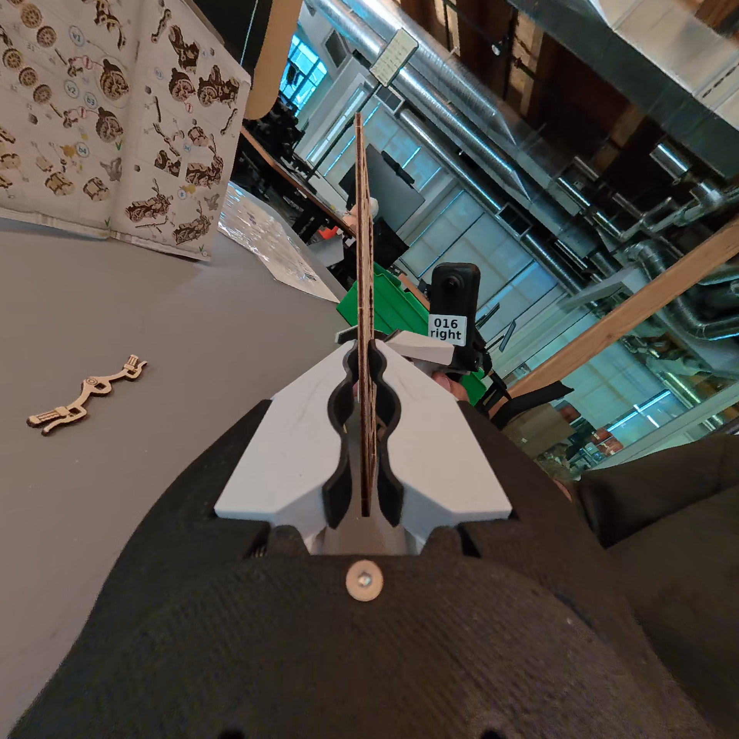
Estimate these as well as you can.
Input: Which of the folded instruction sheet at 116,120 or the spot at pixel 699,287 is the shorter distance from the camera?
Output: the folded instruction sheet at 116,120
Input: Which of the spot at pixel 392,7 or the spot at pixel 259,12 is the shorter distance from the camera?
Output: the spot at pixel 259,12
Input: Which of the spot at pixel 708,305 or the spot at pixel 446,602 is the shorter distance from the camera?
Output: the spot at pixel 446,602
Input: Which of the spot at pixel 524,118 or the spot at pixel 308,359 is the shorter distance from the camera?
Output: the spot at pixel 308,359
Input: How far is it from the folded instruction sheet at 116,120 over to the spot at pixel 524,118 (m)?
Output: about 5.30 meters
